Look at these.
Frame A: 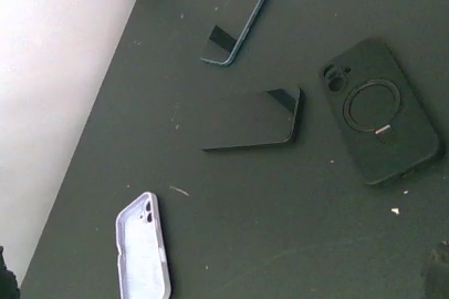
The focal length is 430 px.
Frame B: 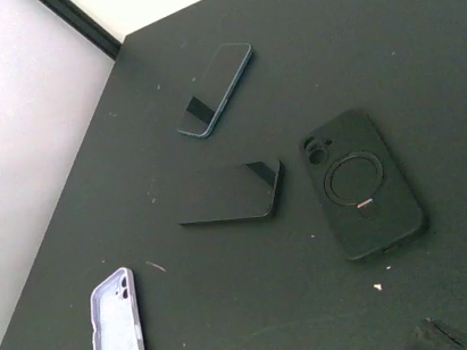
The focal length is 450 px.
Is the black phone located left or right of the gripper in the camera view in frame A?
right
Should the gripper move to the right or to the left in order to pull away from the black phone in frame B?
left
